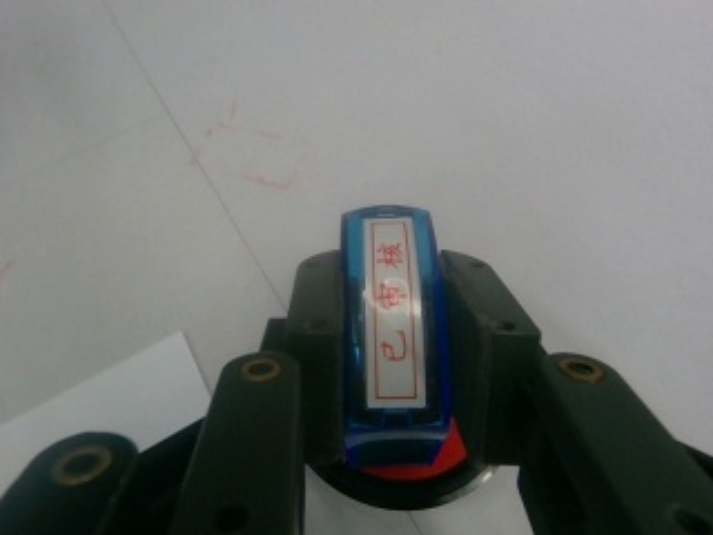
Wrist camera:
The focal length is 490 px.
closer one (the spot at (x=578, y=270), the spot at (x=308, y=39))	The spot at (x=578, y=270)
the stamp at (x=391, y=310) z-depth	8.8 cm
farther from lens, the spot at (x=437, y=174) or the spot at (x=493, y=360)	The spot at (x=437, y=174)
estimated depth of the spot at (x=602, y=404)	6.4 cm
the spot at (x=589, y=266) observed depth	16.7 cm
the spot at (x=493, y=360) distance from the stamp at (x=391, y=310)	2.1 cm
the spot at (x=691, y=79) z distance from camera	20.7 cm
